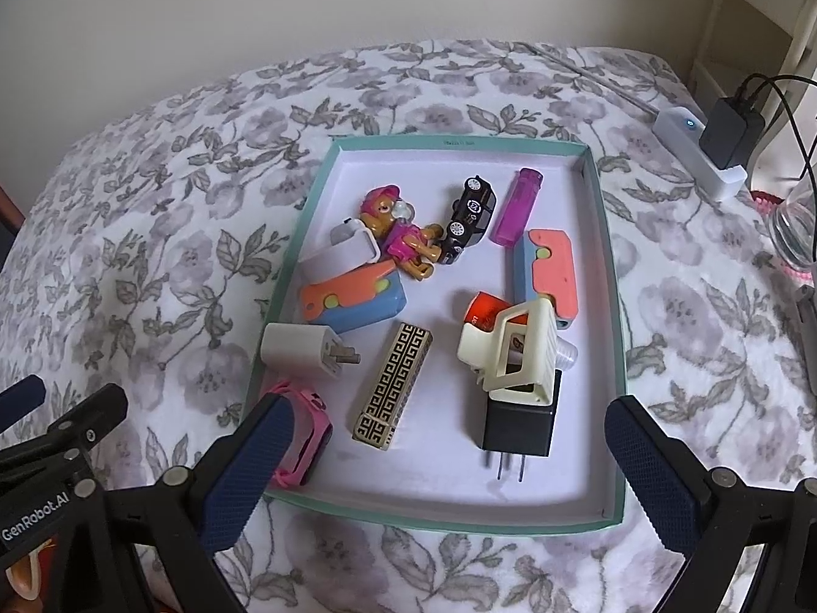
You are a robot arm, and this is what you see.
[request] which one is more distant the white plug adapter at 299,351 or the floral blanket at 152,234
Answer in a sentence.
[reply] Of the two, the white plug adapter at 299,351 and the floral blanket at 152,234, the farther is the floral blanket.
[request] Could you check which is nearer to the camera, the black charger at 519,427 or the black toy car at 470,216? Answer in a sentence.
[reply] Out of the black charger at 519,427 and the black toy car at 470,216, closest to the camera is the black charger.
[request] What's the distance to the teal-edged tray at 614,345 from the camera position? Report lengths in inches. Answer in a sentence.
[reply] Measured from the camera, the teal-edged tray at 614,345 is 8.6 inches away.
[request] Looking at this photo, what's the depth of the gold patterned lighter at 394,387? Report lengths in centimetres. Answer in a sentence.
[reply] The camera sees the gold patterned lighter at 394,387 at a depth of 21.7 centimetres.
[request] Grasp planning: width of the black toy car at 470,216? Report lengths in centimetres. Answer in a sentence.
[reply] A gripper closing on the black toy car at 470,216 needs an opening of about 2.7 centimetres.
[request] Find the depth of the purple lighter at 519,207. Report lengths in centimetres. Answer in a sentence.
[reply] From the lens, the purple lighter at 519,207 is about 28.5 centimetres away.
